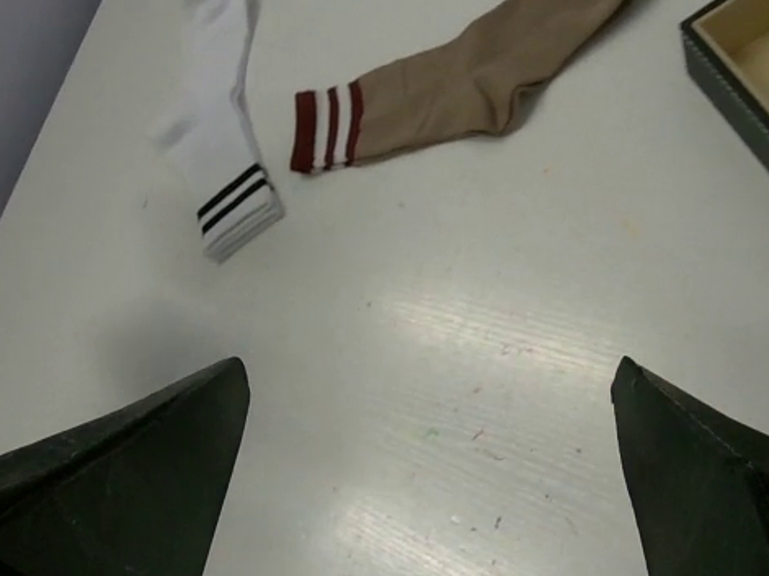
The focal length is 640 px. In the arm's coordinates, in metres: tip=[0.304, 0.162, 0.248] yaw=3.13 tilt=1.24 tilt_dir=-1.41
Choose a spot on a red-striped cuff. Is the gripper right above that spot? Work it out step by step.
Red-striped cuff: pixel (327, 113)
Going straight down, the gripper lands at: (634, 457)
Gap right in the image ≈ -0.216 m
Gap up in the image ≈ 0.276 m
Image right, in the arm's axes = (cos(yaw), sin(yaw)) = (cos(3.13), sin(3.13)) = (-1.000, 0.012)
Image up, in the arm's axes = (-sin(yaw), cos(yaw)) = (-0.012, -1.000)
Move = gap right × image right + gap up × image up = -0.216 × (-1.000, 0.012) + 0.276 × (-0.012, -1.000) = (0.213, -0.279) m
New position = tip + move = (0.304, 0.162) + (0.213, -0.279) = (0.517, -0.117) m
Distance to move = √(0.213² + (-0.279)²) = 0.351 m
Lined up (within 0.02 m)? 0.351 ≥ 0.02, so no
